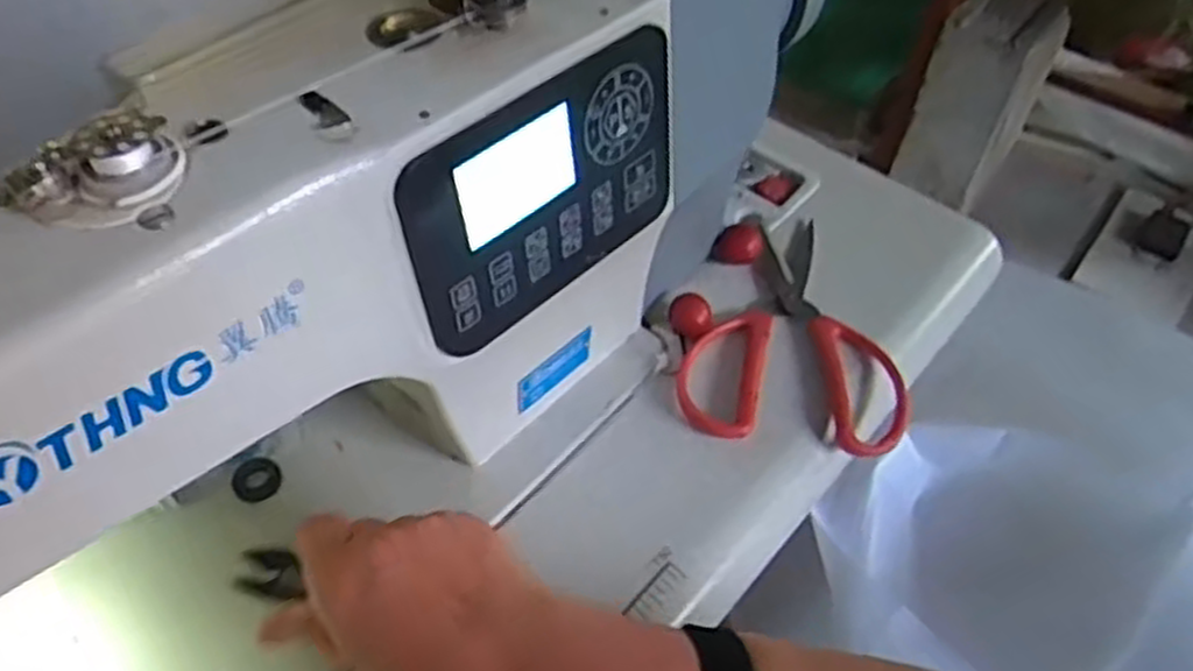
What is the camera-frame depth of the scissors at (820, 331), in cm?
55.4
